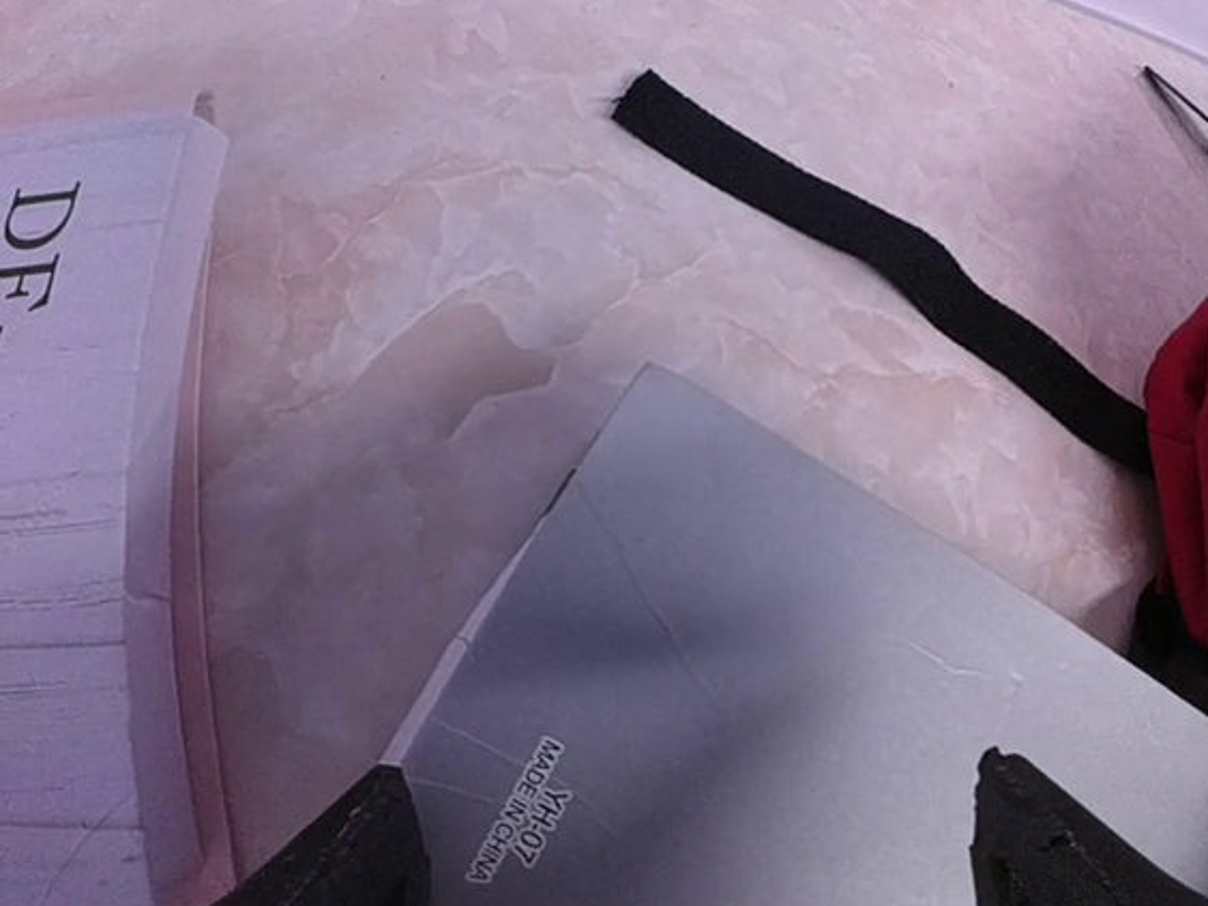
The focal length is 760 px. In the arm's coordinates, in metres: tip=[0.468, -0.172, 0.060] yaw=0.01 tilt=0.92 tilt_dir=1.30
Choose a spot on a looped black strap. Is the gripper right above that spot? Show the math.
Looped black strap: pixel (655, 110)
Where the gripper would land: (663, 801)
Gap right in the picture ≈ 0.009 m
Gap up in the picture ≈ 0.178 m
Picture right, in the arm's axes = (cos(yaw), sin(yaw)) = (cos(0.01), sin(0.01)) = (1.000, 0.010)
Picture up, in the arm's axes = (-sin(yaw), cos(yaw)) = (-0.010, 1.000)
Move = gap right * picture right + gap up * picture up = 0.009 * (1.000, 0.010) + 0.178 * (-0.010, 1.000) = (0.007, 0.178) m
Goal = tip + move = (0.468, -0.172) + (0.007, 0.178) = (0.475, 0.006) m
Distance to move = sqrt(0.007^2 + 0.178^2) = 0.178 m
Lined up (within 0.02 m)? 0.178 >= 0.02, so no
